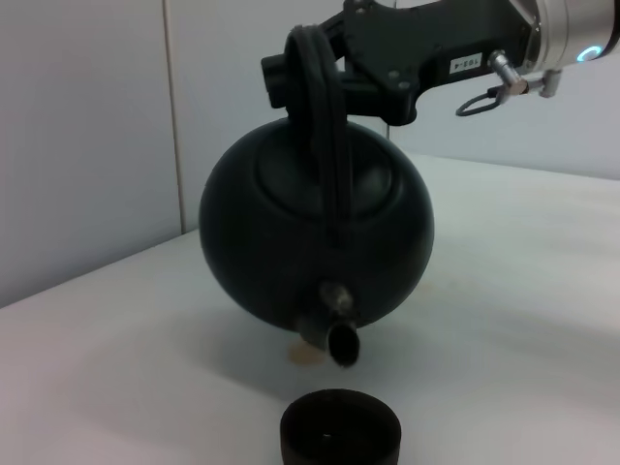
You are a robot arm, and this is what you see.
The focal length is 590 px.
<question>Estimate the distance from the camera to the grey panelled wall seen at (87, 125). Answer in a sentence.</question>
<answer>Seen from the camera, the grey panelled wall seen at (87, 125) lies at a depth of 44.7cm.</answer>
<question>For the spot at (100, 209) and the teacup seen at (338, 437), which is farther from the camera? Answer in a sentence.</question>
<answer>Of the spot at (100, 209) and the teacup seen at (338, 437), the one farther from the camera is the spot at (100, 209).</answer>
<question>How far is it from the grey panelled wall seen at (87, 125) over to the spot at (329, 130)? Answer in a sentence.</question>
<answer>From the grey panelled wall seen at (87, 125) to the spot at (329, 130) it is 27.0cm.</answer>
<question>Along the viewing direction, how far away is the arched black handle seen at (324, 107)? Answer in a sentence.</question>
<answer>The photo places the arched black handle seen at (324, 107) at a depth of 24.3cm.</answer>
<question>Report the depth value at the teapot seen at (316, 227). Answer in a sentence.</question>
<answer>The distance between the lens and the teapot seen at (316, 227) is 26.1cm.</answer>
